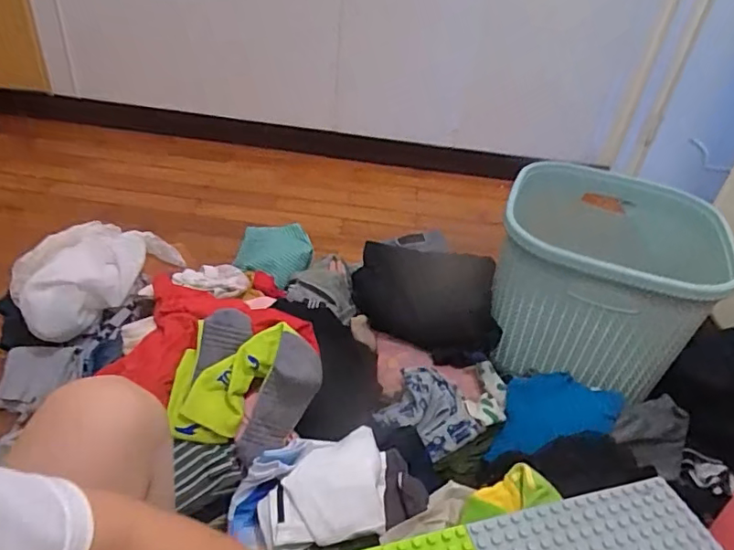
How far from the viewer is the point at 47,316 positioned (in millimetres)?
979

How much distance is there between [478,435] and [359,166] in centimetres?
119.8

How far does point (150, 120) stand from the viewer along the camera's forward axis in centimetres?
194.3

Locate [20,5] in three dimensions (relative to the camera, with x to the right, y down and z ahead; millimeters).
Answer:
(-1135, -881, 1739)

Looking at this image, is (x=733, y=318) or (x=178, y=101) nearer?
(x=733, y=318)

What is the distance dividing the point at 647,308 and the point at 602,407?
0.601ft

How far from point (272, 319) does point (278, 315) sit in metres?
0.01

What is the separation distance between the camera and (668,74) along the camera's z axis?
5.813ft

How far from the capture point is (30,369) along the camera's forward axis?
3.230 ft

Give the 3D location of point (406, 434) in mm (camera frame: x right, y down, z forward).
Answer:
(66, 267, 892)

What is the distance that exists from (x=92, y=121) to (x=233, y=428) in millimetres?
1590

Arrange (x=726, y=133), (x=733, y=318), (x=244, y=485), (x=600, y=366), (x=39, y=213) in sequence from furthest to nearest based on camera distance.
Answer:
(x=726, y=133) → (x=39, y=213) → (x=733, y=318) → (x=600, y=366) → (x=244, y=485)

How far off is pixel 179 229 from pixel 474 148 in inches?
44.25

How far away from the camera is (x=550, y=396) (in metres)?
0.91

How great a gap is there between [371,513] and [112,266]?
0.67 metres

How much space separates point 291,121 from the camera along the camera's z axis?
1886 millimetres

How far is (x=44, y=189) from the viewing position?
1575 mm

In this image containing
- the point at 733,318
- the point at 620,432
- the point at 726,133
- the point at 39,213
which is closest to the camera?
the point at 620,432

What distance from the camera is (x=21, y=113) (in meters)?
1.88

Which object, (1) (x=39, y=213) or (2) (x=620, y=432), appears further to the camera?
(1) (x=39, y=213)

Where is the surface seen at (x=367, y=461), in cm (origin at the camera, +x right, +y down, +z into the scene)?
(0.1, 26.9, 76.6)

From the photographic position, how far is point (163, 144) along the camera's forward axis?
188.9cm

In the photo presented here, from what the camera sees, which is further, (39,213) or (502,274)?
(39,213)
